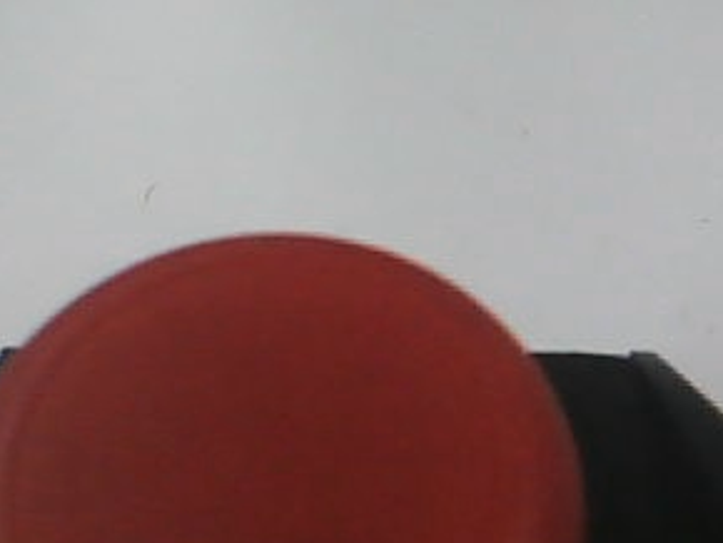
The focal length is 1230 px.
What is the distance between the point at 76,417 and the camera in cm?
8.2

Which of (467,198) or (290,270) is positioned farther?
(467,198)

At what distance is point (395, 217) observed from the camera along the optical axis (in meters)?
0.185

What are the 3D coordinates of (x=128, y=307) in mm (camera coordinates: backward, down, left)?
(-89, 3, 17)

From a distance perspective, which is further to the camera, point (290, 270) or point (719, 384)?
point (719, 384)

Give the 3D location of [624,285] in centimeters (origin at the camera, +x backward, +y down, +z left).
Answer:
(-17.2, 0.2, -3.6)

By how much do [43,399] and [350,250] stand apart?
0.024m

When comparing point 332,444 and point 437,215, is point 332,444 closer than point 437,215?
Yes

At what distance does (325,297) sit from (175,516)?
0.019 metres

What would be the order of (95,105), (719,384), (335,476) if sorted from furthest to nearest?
(95,105) > (719,384) > (335,476)

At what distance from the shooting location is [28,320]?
0.582 feet

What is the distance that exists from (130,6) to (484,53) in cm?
7.0

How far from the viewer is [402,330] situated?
0.083 meters

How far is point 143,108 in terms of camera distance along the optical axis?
0.209m

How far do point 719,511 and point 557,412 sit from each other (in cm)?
1.4

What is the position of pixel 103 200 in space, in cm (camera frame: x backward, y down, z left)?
(-19.3, -1.1, 4.1)

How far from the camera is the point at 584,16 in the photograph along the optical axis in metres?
0.215

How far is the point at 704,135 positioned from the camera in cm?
19.2

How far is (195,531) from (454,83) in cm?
14.4

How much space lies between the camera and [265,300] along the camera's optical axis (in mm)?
89

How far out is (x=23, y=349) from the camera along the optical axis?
0.089m

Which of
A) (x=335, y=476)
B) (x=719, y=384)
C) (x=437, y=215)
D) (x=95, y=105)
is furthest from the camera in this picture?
(x=95, y=105)

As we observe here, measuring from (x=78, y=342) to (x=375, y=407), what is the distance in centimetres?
2.4
